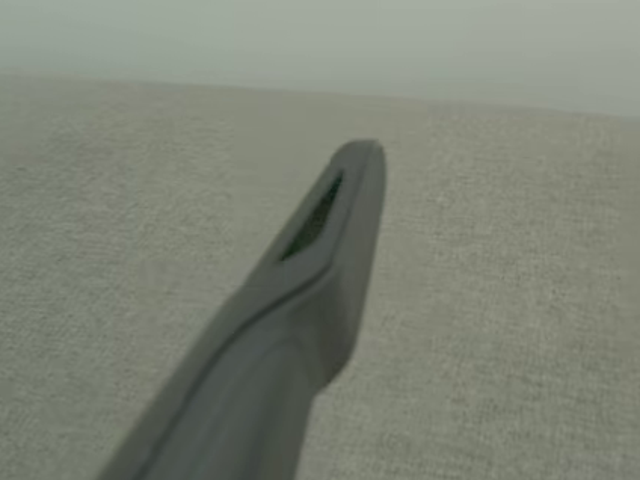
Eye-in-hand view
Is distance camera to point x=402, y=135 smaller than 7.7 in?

no

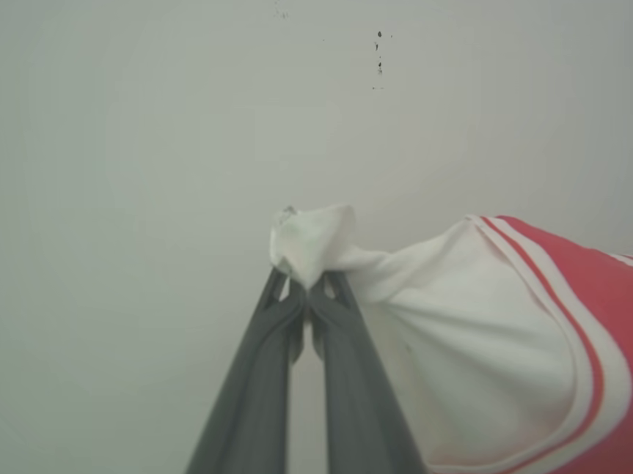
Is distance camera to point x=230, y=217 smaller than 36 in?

yes

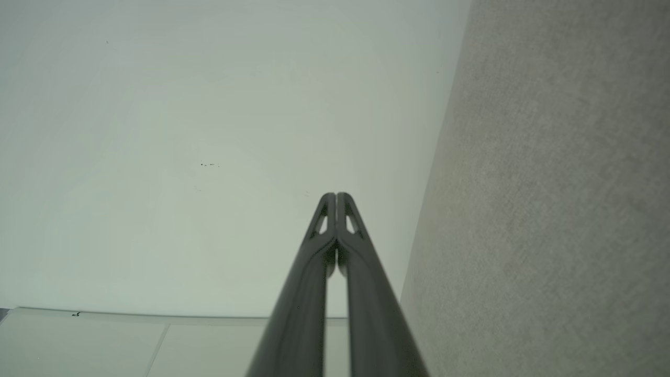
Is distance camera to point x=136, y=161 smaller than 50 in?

yes

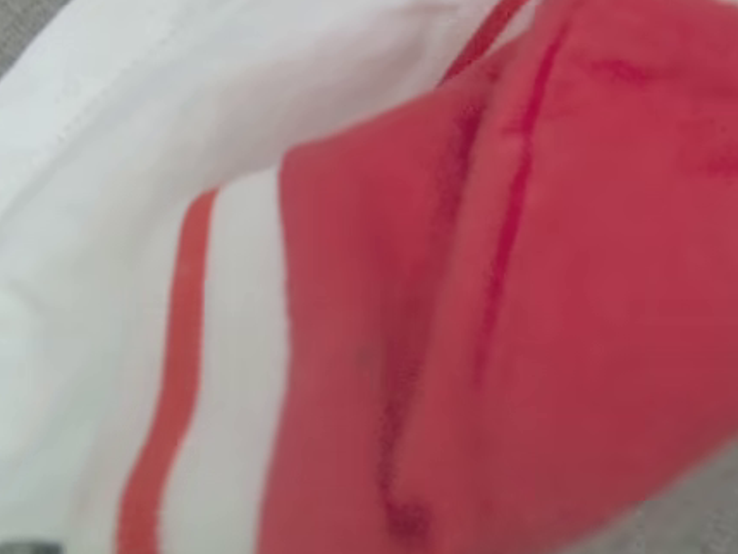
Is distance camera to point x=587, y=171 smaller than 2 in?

no

